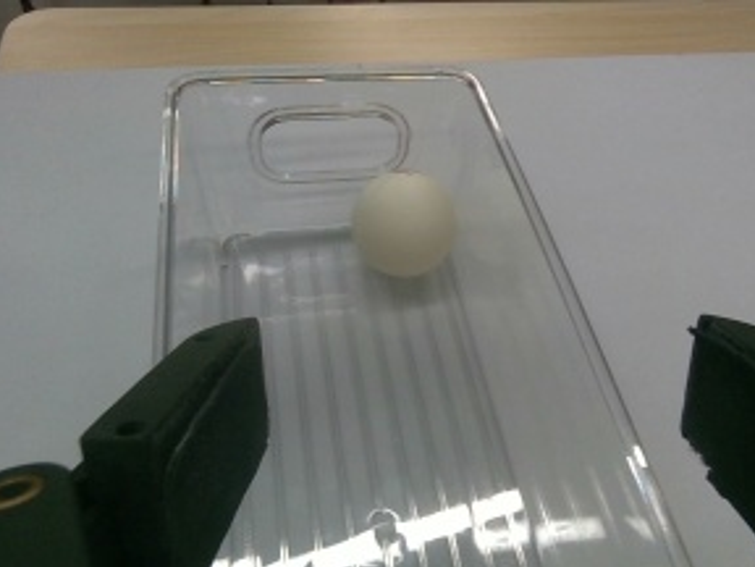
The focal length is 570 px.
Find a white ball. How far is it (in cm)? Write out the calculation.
Position in the image: (405, 224)
Edge pixels: (352, 225), (454, 225)
Span in the image = 454 - 352 = 102 px
Real span: about 3.9 cm
Depth = focal length * real span / span in the image = 570 * 3.9 / 102 = 21.8 cm
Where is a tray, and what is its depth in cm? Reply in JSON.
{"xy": [452, 492], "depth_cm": 19.0}
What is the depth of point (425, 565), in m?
0.18
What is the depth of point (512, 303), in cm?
23.4
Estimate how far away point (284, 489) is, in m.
0.18
